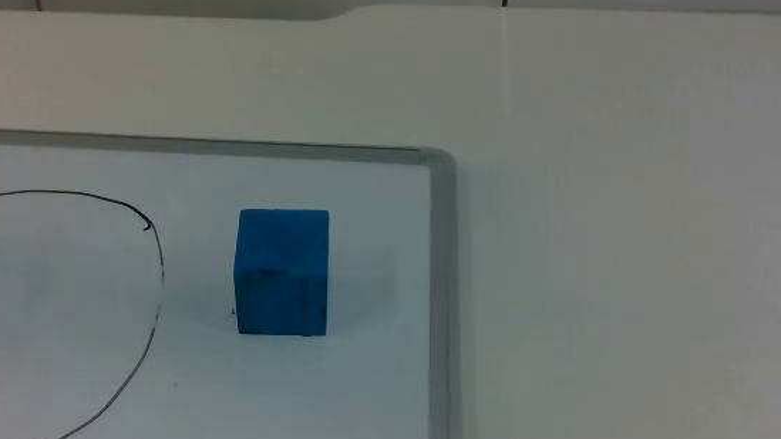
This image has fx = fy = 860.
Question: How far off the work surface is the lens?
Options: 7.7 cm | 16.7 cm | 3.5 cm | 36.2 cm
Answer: 36.2 cm

